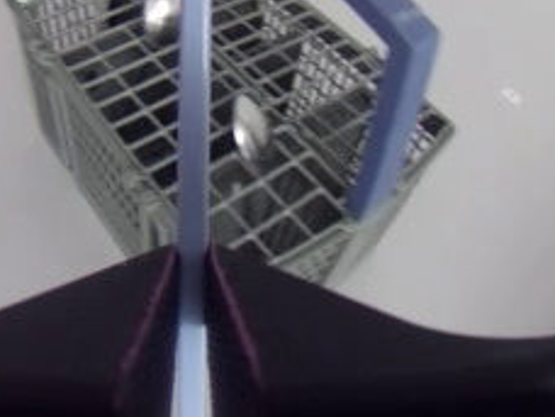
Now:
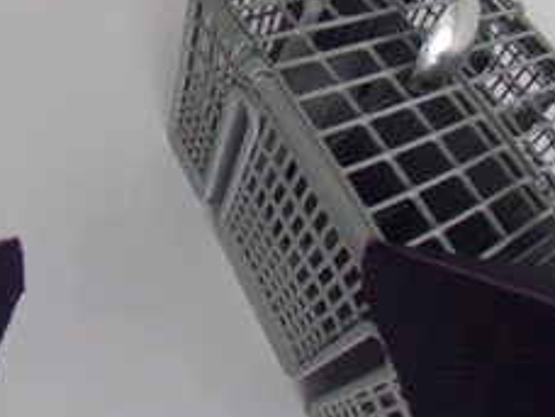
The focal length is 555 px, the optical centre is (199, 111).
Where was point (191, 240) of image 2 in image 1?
[62, 198]
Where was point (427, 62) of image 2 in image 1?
[152, 24]
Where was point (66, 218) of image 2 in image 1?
out of view
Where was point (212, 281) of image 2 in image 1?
[80, 224]
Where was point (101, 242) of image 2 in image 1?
out of view
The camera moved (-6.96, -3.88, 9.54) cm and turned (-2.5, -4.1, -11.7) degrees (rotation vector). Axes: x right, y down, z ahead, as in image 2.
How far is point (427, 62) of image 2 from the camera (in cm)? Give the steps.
Match in image 1: (152, 24)
Lens distortion: too large to triangulate
Estimated depth: about 17.2 cm
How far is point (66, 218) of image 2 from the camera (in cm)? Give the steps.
Match in image 1: out of view, so can't triangulate
Estimated depth: about 26.7 cm
